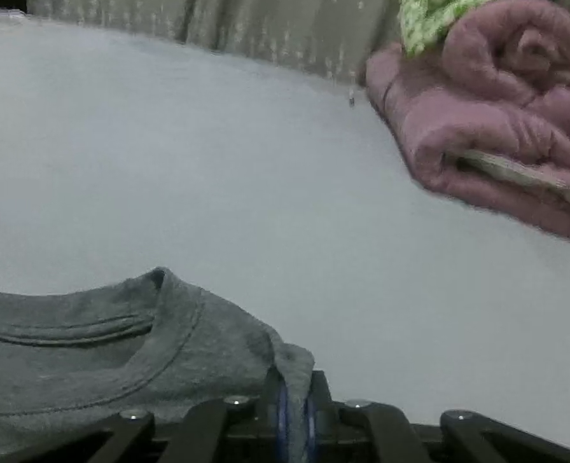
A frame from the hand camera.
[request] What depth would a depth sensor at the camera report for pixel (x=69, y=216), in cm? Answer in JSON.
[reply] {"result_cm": 29.5}
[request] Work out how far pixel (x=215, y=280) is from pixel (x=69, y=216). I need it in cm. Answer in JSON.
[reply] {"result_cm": 11.3}
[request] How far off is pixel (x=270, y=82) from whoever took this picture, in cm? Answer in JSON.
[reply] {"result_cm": 88.1}
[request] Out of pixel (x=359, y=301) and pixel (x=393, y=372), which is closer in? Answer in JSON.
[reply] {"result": "pixel (x=393, y=372)"}
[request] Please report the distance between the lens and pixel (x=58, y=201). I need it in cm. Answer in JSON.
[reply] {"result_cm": 30.7}
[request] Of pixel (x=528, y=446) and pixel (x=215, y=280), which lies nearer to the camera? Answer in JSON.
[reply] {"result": "pixel (x=528, y=446)"}
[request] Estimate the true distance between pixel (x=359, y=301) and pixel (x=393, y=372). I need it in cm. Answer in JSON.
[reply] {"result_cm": 6.3}
